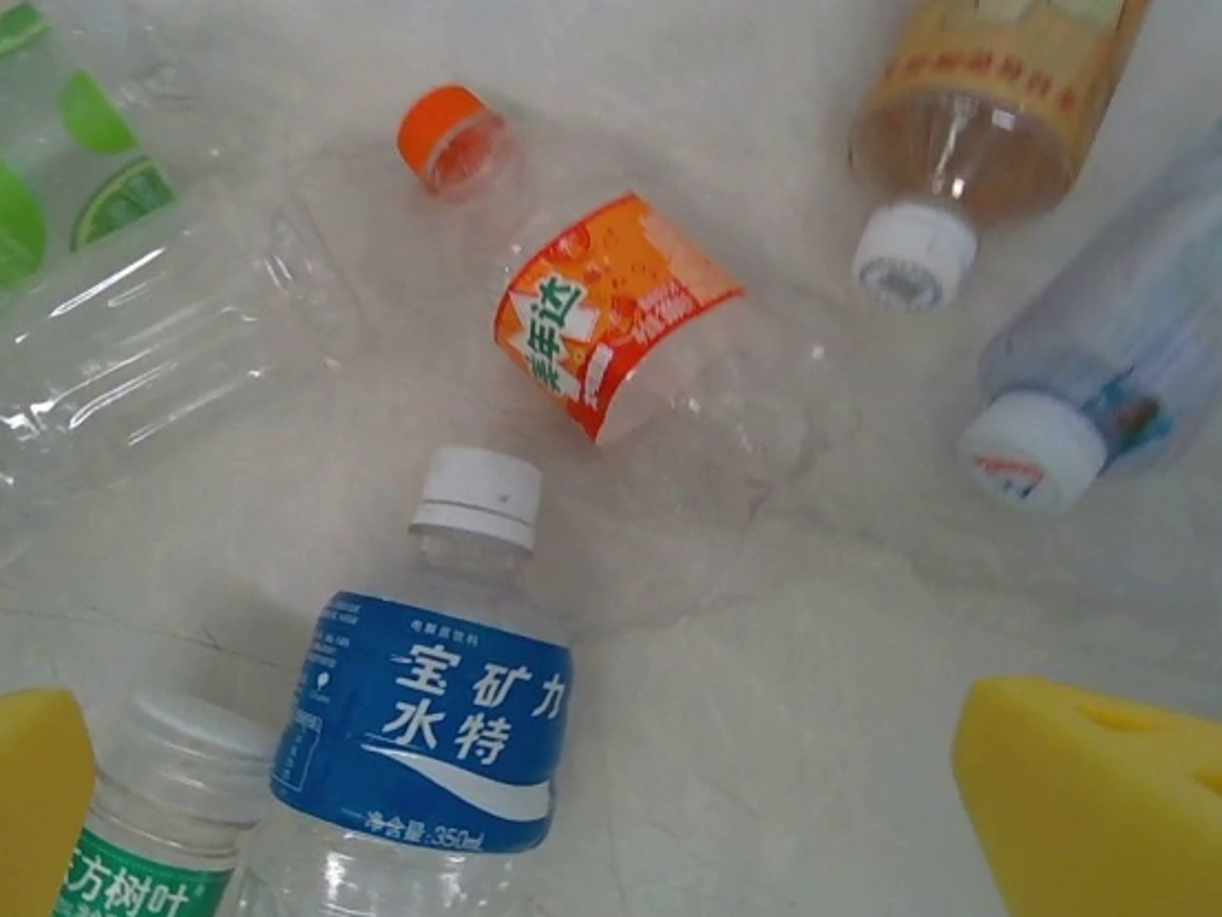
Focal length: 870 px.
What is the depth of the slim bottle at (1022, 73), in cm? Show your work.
True size ~ 5.9 cm
Opposite edges: (911, 19), (1104, 113)
Size in the image = sqrt((1104 - 911)**2 + (113 - 19)**2) = 215 px
Depth = focal length * true size / size in the image = 870 * 5.9 / 215 = 23.9 cm
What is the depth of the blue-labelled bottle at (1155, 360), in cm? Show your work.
True size ~ 5.3 cm
Opposite edges: (1066, 271), (1208, 413)
Size in the image = sqrt((1208 - 1066)**2 + (413 - 271)**2) = 201 px
Depth = focal length * true size / size in the image = 870 * 5.3 / 201 = 22.9 cm
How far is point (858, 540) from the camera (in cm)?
25.7
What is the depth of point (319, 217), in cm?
28.1
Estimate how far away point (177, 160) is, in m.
0.284
